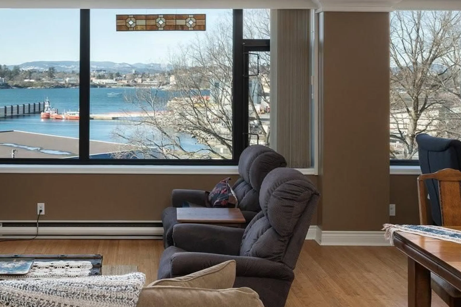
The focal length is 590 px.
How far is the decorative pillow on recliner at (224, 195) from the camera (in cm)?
509.8
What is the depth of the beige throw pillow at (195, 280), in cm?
181.0
